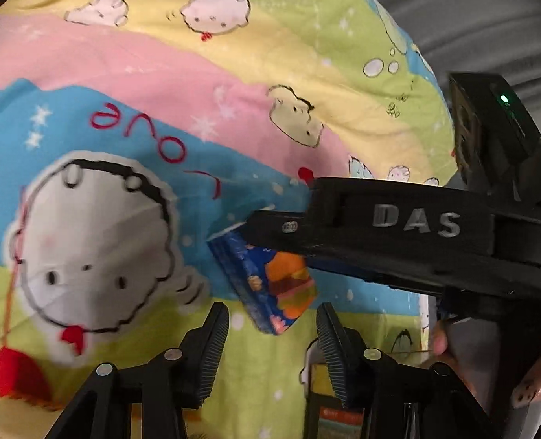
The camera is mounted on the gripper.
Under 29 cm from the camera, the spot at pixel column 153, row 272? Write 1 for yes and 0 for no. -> 1
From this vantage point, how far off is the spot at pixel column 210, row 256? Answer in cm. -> 14.4 cm.
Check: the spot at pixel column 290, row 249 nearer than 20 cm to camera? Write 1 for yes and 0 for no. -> 1
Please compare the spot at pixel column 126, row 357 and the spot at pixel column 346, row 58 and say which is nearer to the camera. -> The spot at pixel column 126, row 357.
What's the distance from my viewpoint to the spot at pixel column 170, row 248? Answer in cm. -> 12.7 cm.
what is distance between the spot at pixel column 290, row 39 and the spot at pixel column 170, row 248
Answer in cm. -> 26.2 cm.
